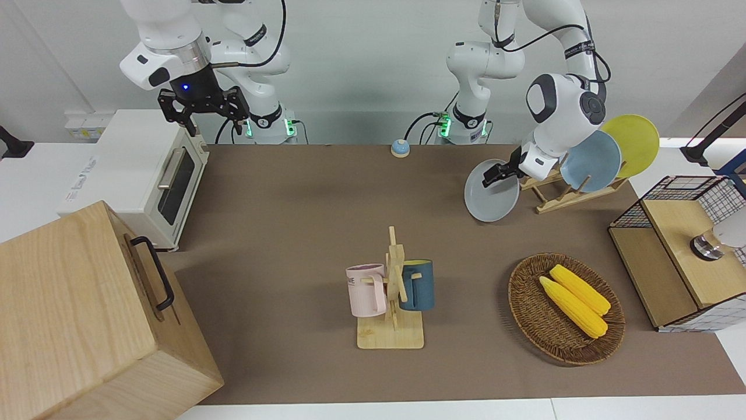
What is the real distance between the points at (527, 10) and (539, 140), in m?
0.307
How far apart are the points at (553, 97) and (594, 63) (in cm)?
16.7
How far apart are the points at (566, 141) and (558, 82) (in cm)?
13.0
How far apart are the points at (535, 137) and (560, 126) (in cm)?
7.0
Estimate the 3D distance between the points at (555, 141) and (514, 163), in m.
0.132
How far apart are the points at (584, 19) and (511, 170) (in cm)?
36.9
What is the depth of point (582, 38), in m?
0.821
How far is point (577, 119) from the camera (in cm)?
72.8
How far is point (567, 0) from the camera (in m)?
0.781
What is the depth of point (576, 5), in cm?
79.3
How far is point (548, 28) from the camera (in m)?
0.846
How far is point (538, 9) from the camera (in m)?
0.806
